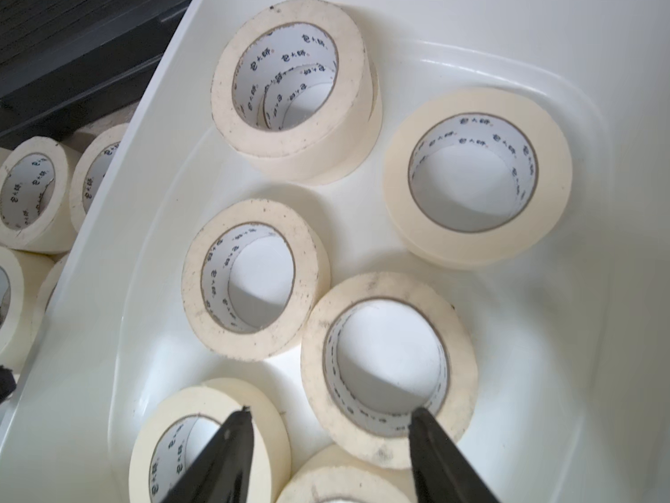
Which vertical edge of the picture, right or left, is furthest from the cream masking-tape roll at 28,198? right
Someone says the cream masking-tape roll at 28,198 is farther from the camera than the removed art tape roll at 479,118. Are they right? yes
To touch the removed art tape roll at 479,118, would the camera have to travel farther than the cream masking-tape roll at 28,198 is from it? no
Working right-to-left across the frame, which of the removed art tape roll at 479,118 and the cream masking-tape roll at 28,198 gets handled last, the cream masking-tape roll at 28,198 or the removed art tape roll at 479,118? the cream masking-tape roll
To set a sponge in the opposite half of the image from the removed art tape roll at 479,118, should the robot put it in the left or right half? left
